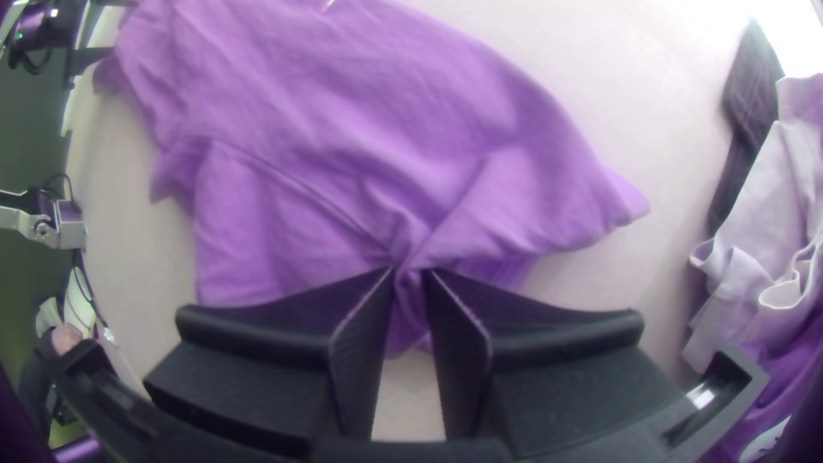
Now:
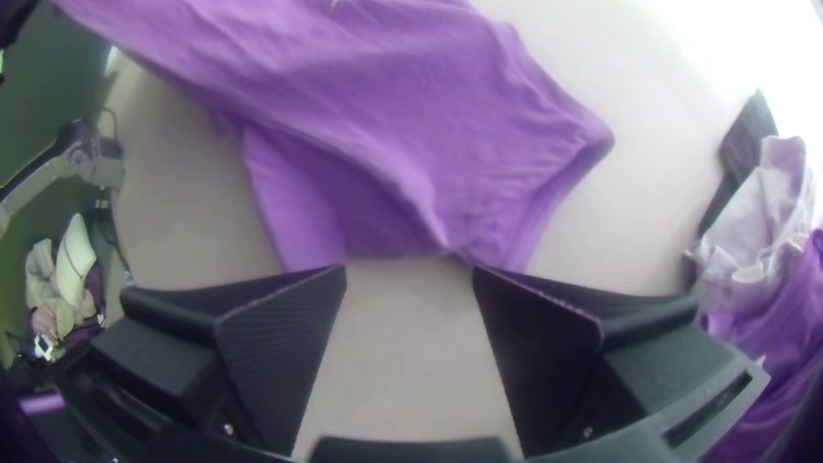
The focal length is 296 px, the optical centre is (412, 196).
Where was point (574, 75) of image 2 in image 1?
[489, 29]
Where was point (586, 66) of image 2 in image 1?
[507, 12]
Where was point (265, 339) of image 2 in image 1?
on the gripper
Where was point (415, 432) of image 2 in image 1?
out of view
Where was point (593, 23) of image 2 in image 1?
out of view
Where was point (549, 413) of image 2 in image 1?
on the gripper
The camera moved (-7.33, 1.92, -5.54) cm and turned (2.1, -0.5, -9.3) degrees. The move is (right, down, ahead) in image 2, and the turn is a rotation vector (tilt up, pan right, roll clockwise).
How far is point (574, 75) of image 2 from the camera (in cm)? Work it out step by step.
In image 1: (489, 29)
Lens distortion: too large to triangulate
Depth by eye ~ 19.6 cm
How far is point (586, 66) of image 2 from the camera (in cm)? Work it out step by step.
In image 1: (507, 12)
Lens distortion: too large to triangulate
Depth by eye ~ 19.4 cm
